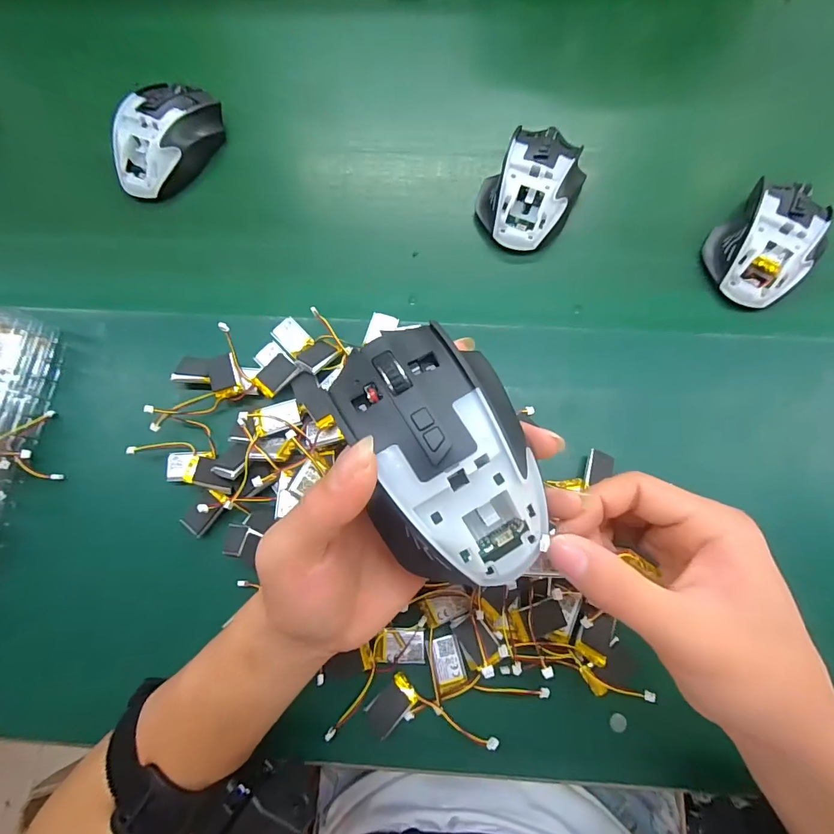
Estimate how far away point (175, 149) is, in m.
0.357
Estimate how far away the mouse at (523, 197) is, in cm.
35.2
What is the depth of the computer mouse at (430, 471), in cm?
17.8
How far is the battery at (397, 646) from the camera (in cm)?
26.9
